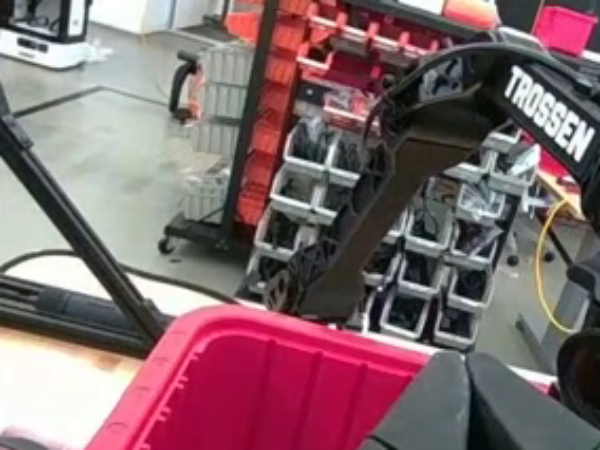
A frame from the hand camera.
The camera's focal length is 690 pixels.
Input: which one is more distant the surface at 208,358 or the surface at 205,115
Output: The surface at 205,115.
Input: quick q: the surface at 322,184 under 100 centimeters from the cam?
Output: No.
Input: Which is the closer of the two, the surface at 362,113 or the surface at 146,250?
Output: The surface at 362,113.
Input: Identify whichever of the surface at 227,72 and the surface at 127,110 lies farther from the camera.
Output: The surface at 127,110.
